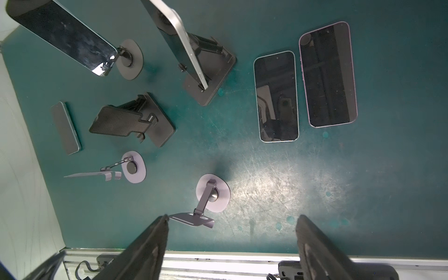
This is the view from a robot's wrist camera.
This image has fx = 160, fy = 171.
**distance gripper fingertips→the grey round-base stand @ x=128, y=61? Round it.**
0.43 m

